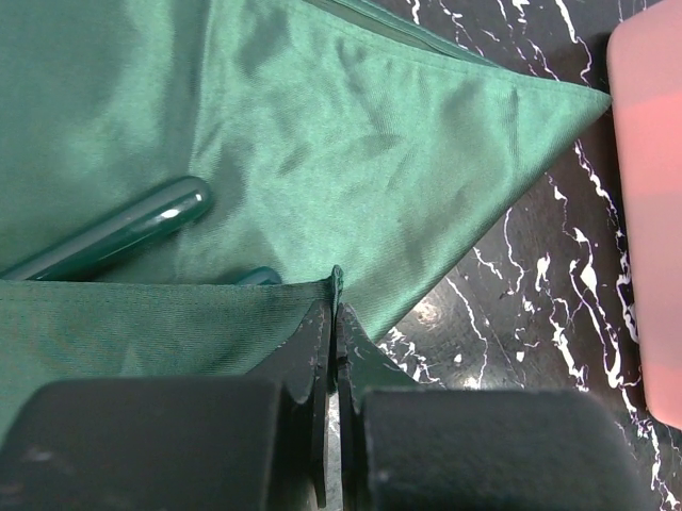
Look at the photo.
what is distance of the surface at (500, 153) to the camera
I'd say 21.8 cm.
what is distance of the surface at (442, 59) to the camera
I'd say 20.7 cm.
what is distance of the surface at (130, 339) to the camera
I'd say 14.1 cm.
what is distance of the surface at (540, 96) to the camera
I'd say 22.2 cm.
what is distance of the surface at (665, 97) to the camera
I'd say 24.6 cm.
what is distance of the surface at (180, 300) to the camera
I'd say 14.3 cm.
